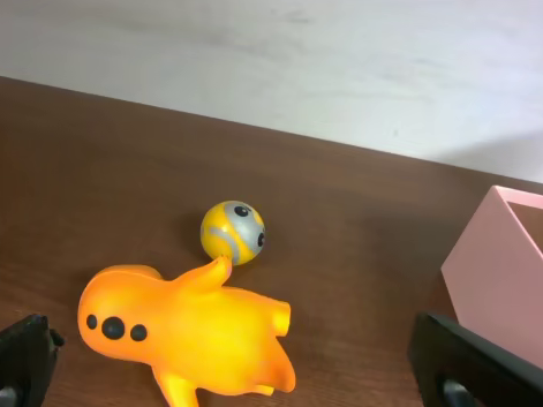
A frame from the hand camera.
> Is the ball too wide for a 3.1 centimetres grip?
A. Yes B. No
A
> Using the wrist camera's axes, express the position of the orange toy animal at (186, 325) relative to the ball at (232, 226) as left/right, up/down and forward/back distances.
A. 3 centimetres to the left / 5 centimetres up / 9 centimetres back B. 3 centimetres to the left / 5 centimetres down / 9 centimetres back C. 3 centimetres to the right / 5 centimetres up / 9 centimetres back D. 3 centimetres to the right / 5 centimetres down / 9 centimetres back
B
